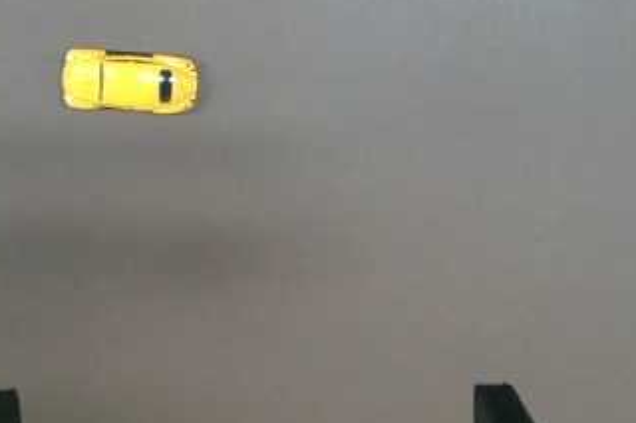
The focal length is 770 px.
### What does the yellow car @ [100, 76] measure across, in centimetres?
Approximately 4.4 cm.

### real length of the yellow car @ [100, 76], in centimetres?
Approximately 10.2 cm.

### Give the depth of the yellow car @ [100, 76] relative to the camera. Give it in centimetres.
Approximately 58.4 cm.

